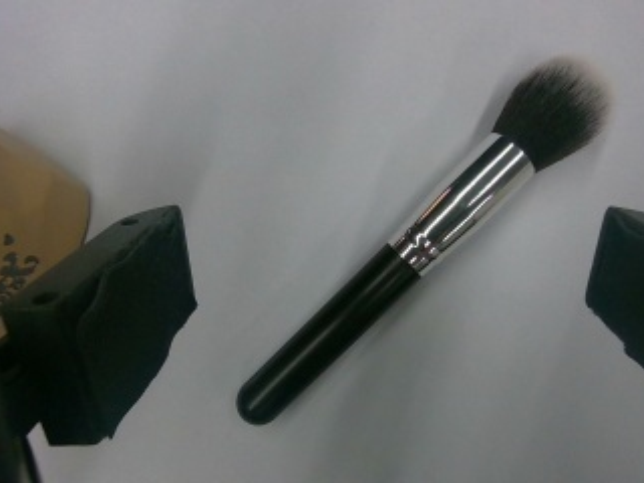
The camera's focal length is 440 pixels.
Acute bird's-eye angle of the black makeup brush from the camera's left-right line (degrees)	45
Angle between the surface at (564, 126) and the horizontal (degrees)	28
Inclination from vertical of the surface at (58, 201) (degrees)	2
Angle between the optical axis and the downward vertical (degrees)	8
